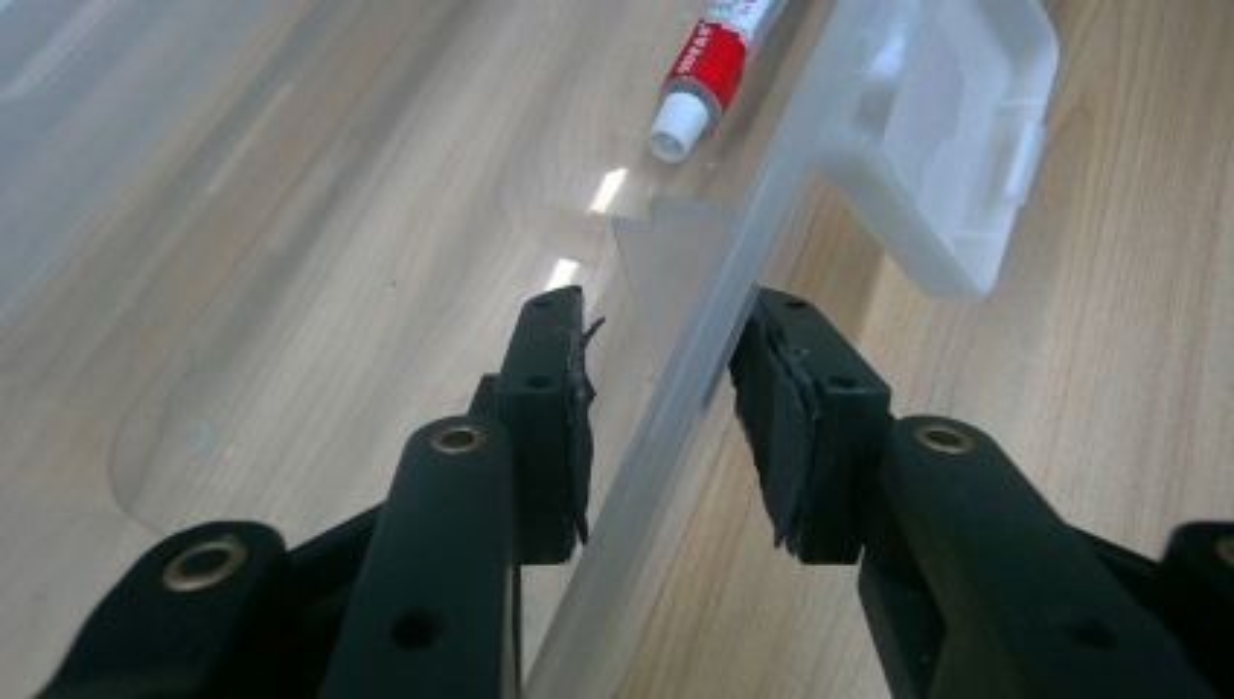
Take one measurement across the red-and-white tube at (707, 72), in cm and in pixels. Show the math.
Physical size ≈ 2.1 cm
Edges: (678, 58), (738, 89)
Size in the image = √((738 − 678)² + (89 − 58)²) = 68 px
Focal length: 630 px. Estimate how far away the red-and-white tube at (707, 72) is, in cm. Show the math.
Depth = focal length × physical size / size in the image = 630 × 2.1 / 68 = 19.5 cm
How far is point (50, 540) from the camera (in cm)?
18.7
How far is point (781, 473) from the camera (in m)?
0.086
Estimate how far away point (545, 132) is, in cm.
22.0
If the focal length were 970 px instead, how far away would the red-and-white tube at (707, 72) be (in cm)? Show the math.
Depth = focal length × physical size / size in the image = 970 × 2.1 / 68 = 30.0 cm
